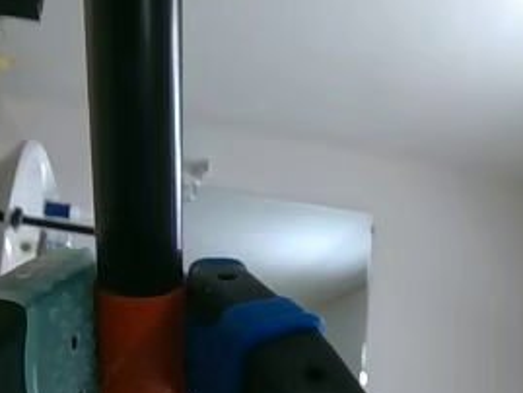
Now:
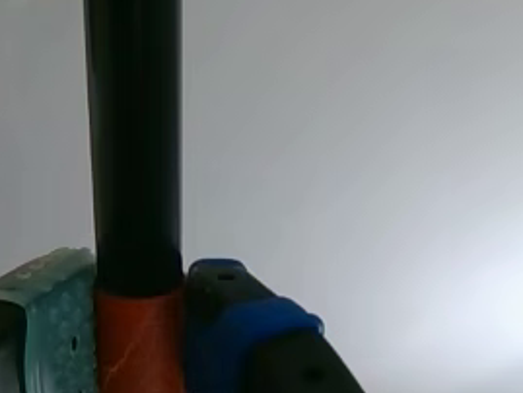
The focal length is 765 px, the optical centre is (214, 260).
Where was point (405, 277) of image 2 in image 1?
out of view
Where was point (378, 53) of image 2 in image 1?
out of view
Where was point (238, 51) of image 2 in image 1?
out of view
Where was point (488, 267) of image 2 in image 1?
out of view
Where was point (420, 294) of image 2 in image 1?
out of view
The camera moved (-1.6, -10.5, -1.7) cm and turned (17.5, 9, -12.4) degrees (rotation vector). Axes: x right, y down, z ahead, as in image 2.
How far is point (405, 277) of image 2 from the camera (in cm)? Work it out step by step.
Match in image 1: out of view, so can't triangulate
Depth by eye ≈ 168.3 cm
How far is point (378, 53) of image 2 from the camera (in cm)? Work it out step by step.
Match in image 1: out of view, so can't triangulate
Depth by eye ≈ 124.1 cm
